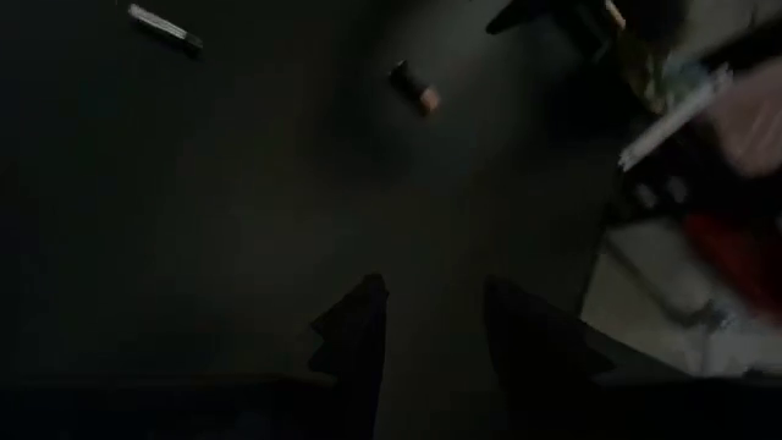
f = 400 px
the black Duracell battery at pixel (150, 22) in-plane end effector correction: Left: 6.7 inches, then up: 3.6 inches.
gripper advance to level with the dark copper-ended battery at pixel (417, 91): 11.5 inches.
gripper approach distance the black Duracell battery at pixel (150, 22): 7.4 inches.
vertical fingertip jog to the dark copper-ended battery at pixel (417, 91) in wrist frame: Up: 1.8 inches.
